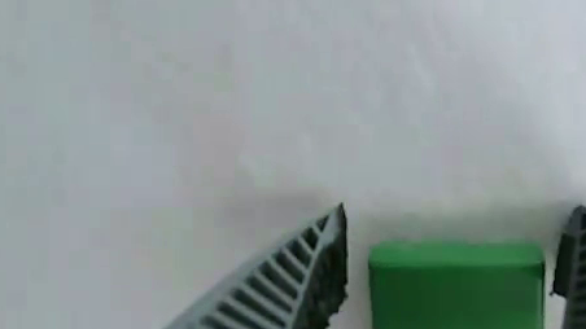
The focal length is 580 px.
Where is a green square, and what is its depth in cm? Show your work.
Position in the image: (455, 325)
Edge pixels: (373, 325), (544, 327)
Size in pixels = √((544 − 373)² + (327 − 325)²) = 171 px
True size ≈ 3.4 cm
Depth = focal length × true size / size in pixels = 580 × 3.4 / 171 = 11.5 cm
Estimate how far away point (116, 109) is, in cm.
12.2
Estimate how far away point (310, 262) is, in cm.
10.6
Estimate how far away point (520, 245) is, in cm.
12.0
